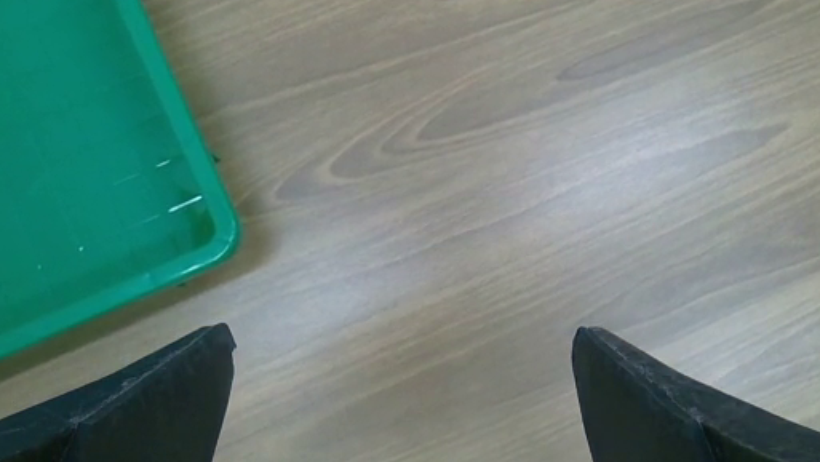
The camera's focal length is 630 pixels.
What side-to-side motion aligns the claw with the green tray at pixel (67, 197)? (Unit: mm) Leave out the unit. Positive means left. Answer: 204
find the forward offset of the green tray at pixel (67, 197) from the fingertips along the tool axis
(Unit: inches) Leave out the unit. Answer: 7.2
